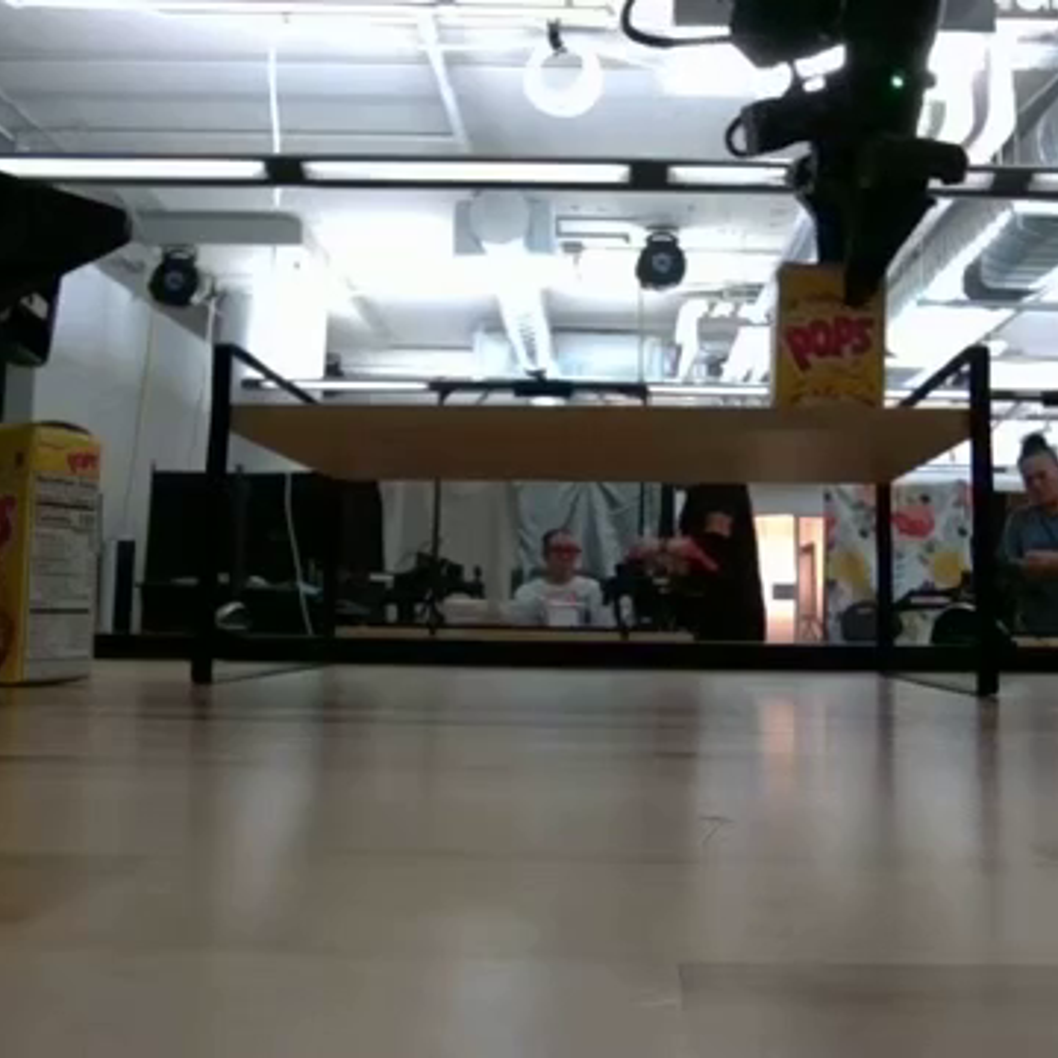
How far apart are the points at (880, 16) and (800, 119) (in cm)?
8.2
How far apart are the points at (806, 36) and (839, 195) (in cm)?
11.6
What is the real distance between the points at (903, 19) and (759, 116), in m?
0.10
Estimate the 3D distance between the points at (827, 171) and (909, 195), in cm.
8.9
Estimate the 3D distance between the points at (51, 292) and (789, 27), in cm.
47.0
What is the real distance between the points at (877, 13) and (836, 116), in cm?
6.3
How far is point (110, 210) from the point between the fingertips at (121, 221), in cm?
0.6
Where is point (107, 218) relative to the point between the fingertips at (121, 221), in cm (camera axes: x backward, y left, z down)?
0.5, 0.3, 0.1
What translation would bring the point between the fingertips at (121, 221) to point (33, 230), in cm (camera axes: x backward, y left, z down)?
1.4, 2.7, 0.8
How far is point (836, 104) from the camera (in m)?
0.59
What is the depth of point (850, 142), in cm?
59.8
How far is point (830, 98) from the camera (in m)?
0.59
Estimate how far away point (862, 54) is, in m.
0.59
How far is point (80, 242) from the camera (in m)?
0.38
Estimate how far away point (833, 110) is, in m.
0.59
